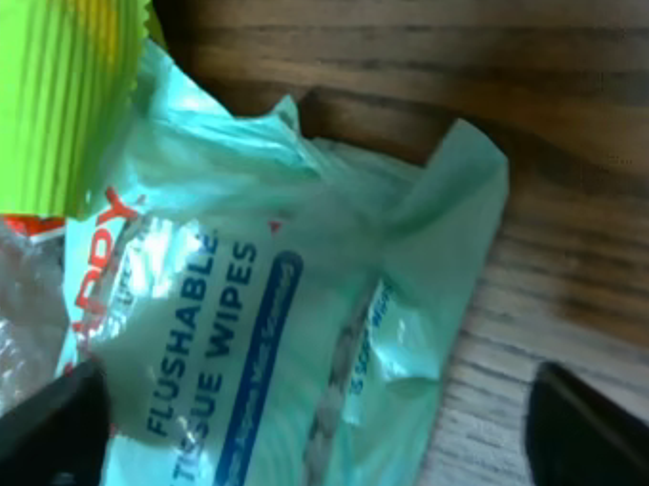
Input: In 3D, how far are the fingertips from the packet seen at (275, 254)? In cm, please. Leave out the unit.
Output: 2.2
